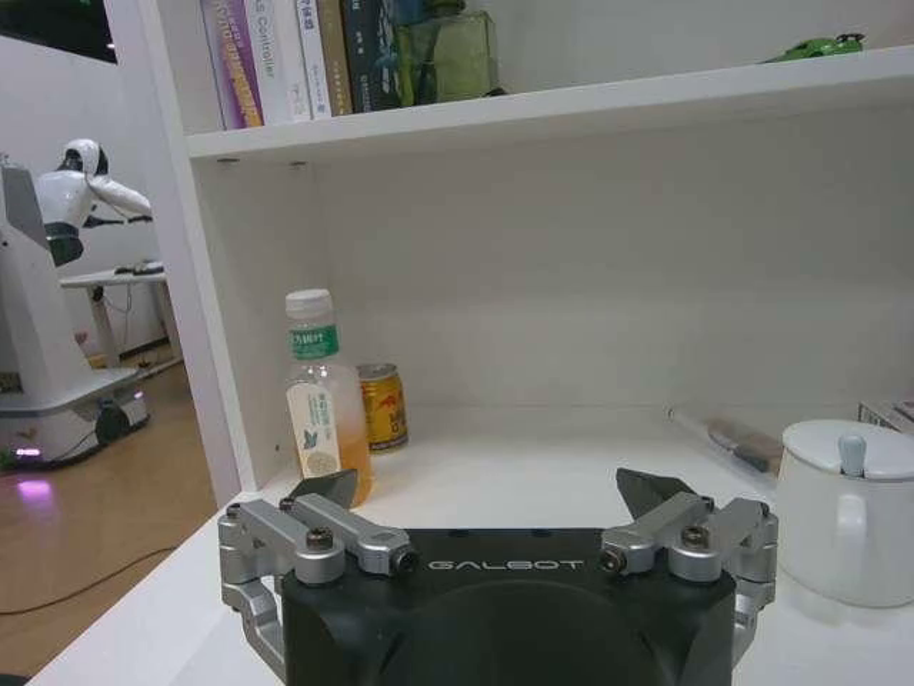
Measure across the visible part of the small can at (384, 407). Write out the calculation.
Actual size ≈ 9.4 cm
Endpoints: (378, 365), (390, 448)
Size in pixels = sqrt((390 - 378)^2 + (448 - 365)^2) = 84 px
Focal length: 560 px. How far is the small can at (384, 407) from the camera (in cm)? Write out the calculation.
Depth = focal length * actual size / size in pixels = 560 * 9.4 / 84 = 62.7 cm
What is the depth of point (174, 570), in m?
0.453
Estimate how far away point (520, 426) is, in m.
0.676
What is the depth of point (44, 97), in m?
3.538
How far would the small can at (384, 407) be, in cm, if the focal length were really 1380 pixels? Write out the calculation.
Depth = focal length * actual size / size in pixels = 1380 * 9.4 / 84 = 154.4 cm
